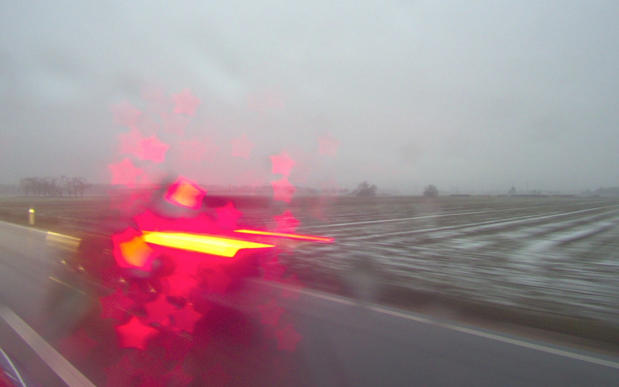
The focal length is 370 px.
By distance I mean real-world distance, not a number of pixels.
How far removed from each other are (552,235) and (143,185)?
26.9 meters

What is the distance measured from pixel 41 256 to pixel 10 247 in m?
2.48

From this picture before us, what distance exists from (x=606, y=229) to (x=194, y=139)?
33.4 m

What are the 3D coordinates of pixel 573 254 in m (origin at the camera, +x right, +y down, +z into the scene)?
(10.93, 2.44, 15.45)

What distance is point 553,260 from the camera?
14353 mm

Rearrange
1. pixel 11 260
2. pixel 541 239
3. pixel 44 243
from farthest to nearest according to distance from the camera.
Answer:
pixel 541 239 → pixel 44 243 → pixel 11 260

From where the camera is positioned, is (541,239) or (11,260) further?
(541,239)

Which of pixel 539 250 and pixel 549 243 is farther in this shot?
pixel 549 243

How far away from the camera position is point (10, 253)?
30.2 ft

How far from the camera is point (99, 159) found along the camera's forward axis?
3.55 m

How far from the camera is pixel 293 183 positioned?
3961mm

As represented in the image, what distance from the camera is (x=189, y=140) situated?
2977 mm

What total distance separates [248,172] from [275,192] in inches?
18.8

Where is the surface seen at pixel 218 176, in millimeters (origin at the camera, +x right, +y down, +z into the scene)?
(-873, -157, 3497)

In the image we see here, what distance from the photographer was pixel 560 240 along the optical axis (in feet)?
68.1

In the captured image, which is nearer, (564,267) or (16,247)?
(16,247)

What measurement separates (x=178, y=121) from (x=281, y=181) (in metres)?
1.21

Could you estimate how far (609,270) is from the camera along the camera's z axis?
12.2 meters

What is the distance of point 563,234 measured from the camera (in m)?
24.1

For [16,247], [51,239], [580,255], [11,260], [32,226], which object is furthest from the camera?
[32,226]

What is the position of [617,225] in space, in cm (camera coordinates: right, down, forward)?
(2510, 252, 3039)

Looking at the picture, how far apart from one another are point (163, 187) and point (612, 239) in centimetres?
2639

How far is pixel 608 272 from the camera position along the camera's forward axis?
12069 millimetres
